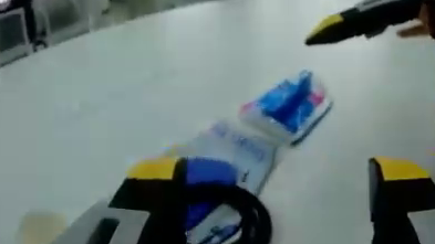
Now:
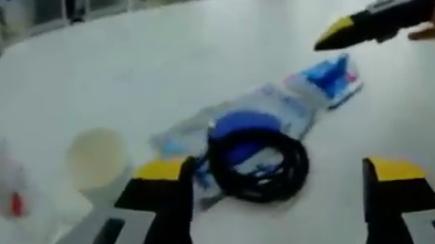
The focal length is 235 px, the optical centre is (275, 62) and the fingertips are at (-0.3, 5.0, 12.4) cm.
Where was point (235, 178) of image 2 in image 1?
out of view
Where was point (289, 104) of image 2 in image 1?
[245, 147]
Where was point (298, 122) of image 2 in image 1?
[256, 168]
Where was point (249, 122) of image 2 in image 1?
[201, 173]
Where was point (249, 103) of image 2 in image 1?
[203, 146]
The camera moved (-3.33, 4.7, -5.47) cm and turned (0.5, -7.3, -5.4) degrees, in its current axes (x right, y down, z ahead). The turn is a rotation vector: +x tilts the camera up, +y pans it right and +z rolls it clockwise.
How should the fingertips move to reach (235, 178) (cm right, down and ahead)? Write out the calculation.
Match in image 1: out of view, so can't triangulate
Depth ≈ 21.5 cm
Right of the camera ≈ -4.1 cm
Down from the camera ≈ 11.8 cm
From the fingertips = (right, down, depth) − fingertips = (-4.1, 11.8, 21.5) − (-0.3, 5.0, 12.4) = (-3.8, 6.8, 9.1) cm
Between the fingers? no
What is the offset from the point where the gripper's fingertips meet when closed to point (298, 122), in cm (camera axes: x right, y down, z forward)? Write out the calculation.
Match in image 1: (256, 168)
Lens distortion: too large to triangulate
Depth ≈ 32.5 cm
Right of the camera ≈ 3.2 cm
Down from the camera ≈ 8.5 cm
From the fingertips = (right, down, depth) − fingertips = (3.2, 8.5, 32.5) − (-0.3, 5.0, 12.4) = (3.5, 3.5, 20.1) cm
Between the fingers? no
